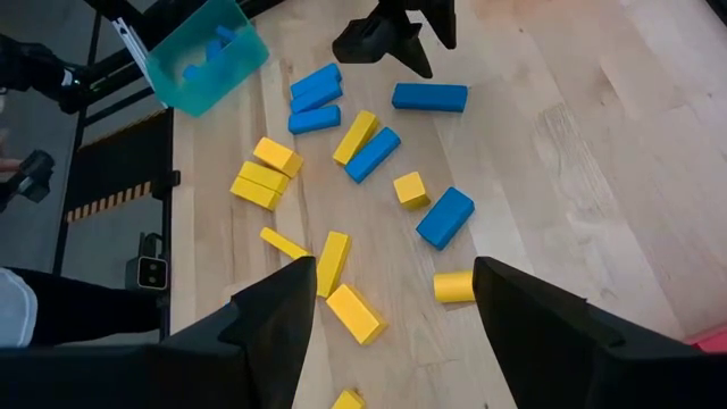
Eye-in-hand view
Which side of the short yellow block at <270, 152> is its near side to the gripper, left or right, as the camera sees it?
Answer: right
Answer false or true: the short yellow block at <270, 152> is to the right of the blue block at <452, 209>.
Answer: false
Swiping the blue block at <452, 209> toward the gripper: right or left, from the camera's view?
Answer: left
